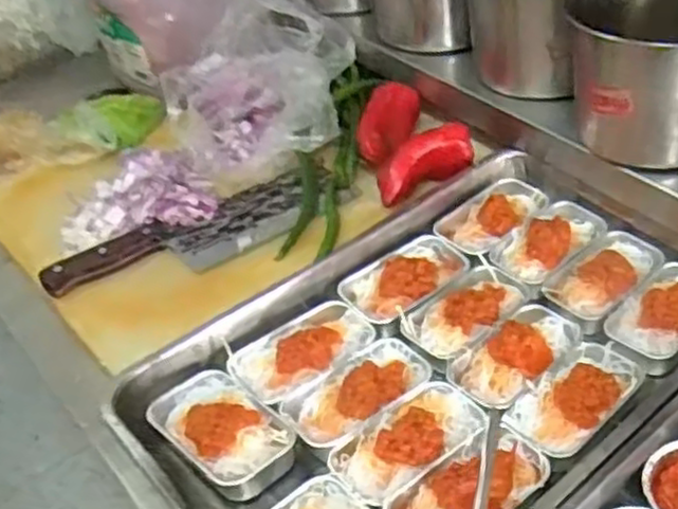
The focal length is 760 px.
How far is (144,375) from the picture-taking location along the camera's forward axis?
25.92 inches

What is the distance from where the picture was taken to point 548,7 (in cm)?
76.6

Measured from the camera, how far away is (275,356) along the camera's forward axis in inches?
26.37

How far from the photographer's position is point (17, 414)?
5.968 ft

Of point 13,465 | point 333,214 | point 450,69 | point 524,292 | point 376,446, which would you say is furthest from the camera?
point 13,465

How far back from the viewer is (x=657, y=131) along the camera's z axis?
678 mm

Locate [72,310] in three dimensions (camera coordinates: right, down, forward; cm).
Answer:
(-23.6, 5.6, 77.9)

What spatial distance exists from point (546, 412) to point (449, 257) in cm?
22.1

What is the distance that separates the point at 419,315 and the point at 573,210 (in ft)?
0.668

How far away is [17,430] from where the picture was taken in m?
1.772

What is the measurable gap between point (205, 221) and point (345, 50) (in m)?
0.303

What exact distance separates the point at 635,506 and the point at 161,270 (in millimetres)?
511

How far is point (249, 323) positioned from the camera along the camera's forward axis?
2.292ft

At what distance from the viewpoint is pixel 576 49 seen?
0.710 metres

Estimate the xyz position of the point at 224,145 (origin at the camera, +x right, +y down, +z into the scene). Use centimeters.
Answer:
(-12.0, -12.0, 93.8)

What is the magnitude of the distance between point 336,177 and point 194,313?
217mm

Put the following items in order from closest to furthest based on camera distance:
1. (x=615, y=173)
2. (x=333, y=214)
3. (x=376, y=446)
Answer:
(x=376, y=446) → (x=615, y=173) → (x=333, y=214)

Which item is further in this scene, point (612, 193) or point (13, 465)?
point (13, 465)

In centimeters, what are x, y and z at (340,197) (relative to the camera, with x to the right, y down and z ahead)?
(0.7, -6.0, 84.8)

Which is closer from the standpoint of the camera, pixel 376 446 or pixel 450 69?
pixel 376 446

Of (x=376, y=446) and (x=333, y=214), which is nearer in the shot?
(x=376, y=446)

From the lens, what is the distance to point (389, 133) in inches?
34.47

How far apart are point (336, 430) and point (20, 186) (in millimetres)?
522
